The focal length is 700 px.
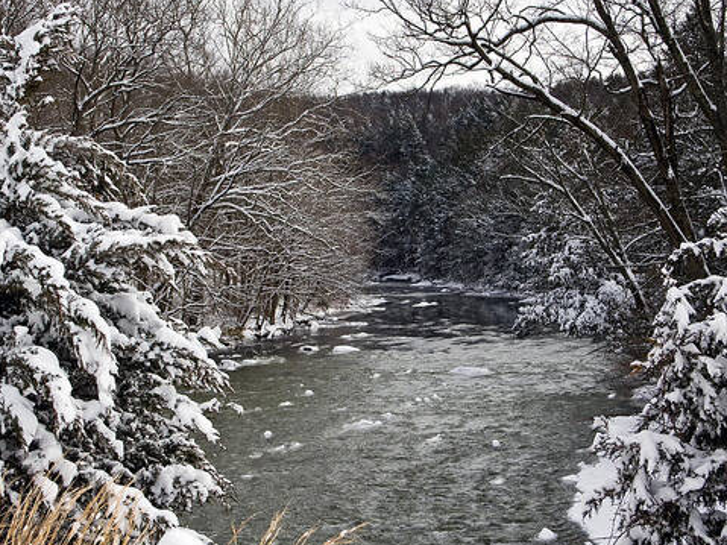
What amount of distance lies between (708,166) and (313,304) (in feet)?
84.1

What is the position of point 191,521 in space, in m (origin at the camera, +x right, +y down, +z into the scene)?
(-2.25, 3.26, 9.28)

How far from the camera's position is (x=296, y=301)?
94.8 feet

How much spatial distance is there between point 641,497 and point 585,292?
57.1 feet

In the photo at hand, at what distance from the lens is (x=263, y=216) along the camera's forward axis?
18.9 m

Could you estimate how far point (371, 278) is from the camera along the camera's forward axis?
2392 inches

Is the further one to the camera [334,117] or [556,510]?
[334,117]

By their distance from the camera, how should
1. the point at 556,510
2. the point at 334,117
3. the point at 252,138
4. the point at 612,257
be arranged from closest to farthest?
the point at 556,510
the point at 612,257
the point at 252,138
the point at 334,117

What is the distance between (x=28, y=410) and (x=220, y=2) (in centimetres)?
1695

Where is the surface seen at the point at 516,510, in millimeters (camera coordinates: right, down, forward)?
(2057, 3194, 9380)

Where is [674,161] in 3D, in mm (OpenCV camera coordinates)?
(4206, -1498, 9338)

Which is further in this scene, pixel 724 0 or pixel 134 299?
pixel 724 0

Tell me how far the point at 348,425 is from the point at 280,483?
3.24 m

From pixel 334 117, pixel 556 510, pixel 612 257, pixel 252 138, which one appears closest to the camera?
pixel 556 510

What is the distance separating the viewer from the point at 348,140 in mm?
33598

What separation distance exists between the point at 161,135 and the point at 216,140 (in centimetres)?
170

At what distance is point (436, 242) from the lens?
6027 cm

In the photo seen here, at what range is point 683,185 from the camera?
12964 millimetres

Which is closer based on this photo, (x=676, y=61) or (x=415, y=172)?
(x=676, y=61)

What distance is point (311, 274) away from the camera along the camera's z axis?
76.2ft

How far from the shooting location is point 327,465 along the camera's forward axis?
37.6 feet

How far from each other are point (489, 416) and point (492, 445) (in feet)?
6.18

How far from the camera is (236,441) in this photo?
12.9 meters
